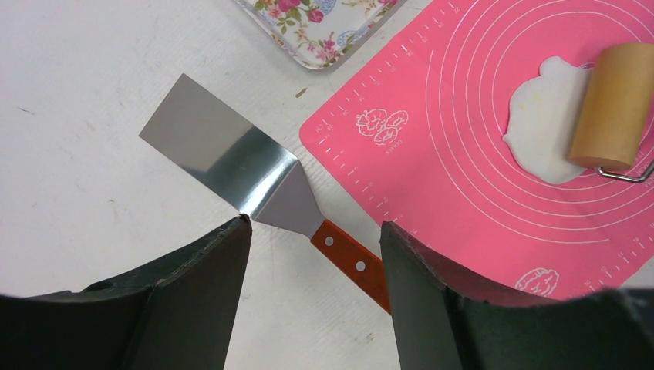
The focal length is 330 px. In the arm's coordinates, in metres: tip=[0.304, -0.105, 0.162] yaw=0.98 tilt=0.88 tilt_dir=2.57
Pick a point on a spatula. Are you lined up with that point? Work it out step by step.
Spatula: at (200, 134)
Going straight down, the gripper lands at: (323, 206)
Error right in the image ≈ -0.113 m
Error up in the image ≈ 0.064 m
Image right, in the arm's axes = (cos(yaw), sin(yaw)) = (cos(0.98), sin(0.98)) = (0.557, 0.830)
Image up, in the arm's axes = (-sin(yaw), cos(yaw)) = (-0.830, 0.557)
Move = error right × image right + error up × image up = -0.113 × (0.557, 0.830) + 0.064 × (-0.830, 0.557) = (-0.116, -0.058) m
Target = tip + move = (0.304, -0.105) + (-0.116, -0.058) = (0.188, -0.163) m
Distance to move = √((-0.116)² + (-0.058)²) = 0.130 m
Lined up (within 0.02 m)? 0.130 ≥ 0.02, so no
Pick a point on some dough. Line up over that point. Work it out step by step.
Dough: at (548, 98)
Going straight down, the gripper lands at: (323, 206)
Error right in the image ≈ 0.198 m
Error up in the image ≈ 0.098 m
Image right, in the arm's axes = (cos(yaw), sin(yaw)) = (cos(0.98), sin(0.98)) = (0.557, 0.830)
Image up, in the arm's axes = (-sin(yaw), cos(yaw)) = (-0.830, 0.557)
Move = error right × image right + error up × image up = 0.198 × (0.557, 0.830) + 0.098 × (-0.830, 0.557) = (0.029, 0.219) m
Target = tip + move = (0.304, -0.105) + (0.029, 0.219) = (0.333, 0.114) m
Distance to move = √(0.029² + 0.219²) = 0.221 m
Lined up before the move (within 0.02 m)? 0.221 ≥ 0.02, so no
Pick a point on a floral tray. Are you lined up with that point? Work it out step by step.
Floral tray: at (316, 27)
Going straight down, the gripper lands at: (323, 206)
Error right in the image ≈ -0.008 m
Error up in the image ≈ 0.159 m
Image right, in the arm's axes = (cos(yaw), sin(yaw)) = (cos(0.98), sin(0.98)) = (0.557, 0.830)
Image up, in the arm's axes = (-sin(yaw), cos(yaw)) = (-0.830, 0.557)
Move = error right × image right + error up × image up = -0.008 × (0.557, 0.830) + 0.159 × (-0.830, 0.557) = (-0.136, 0.082) m
Target = tip + move = (0.304, -0.105) + (-0.136, 0.082) = (0.168, -0.023) m
Distance to move = √((-0.136)² + 0.082²) = 0.159 m
Lined up (within 0.02 m)? 0.159 ≥ 0.02, so no
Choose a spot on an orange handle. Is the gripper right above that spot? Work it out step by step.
Orange handle: at (348, 254)
Going straight down, the gripper lands at: (323, 206)
Error right in the image ≈ 0.020 m
Error up in the image ≈ -0.031 m
Image right, in the arm's axes = (cos(yaw), sin(yaw)) = (cos(0.98), sin(0.98)) = (0.557, 0.830)
Image up, in the arm's axes = (-sin(yaw), cos(yaw)) = (-0.830, 0.557)
Move = error right × image right + error up × image up = 0.020 × (0.557, 0.830) + (-0.031) × (-0.830, 0.557) = (0.037, -0.001) m
Target = tip + move = (0.304, -0.105) + (0.037, -0.001) = (0.341, -0.106) m
Distance to move = √(0.037² + (-0.001)²) = 0.037 m
Lined up (within 0.02 m)? 0.037 ≥ 0.02, so no
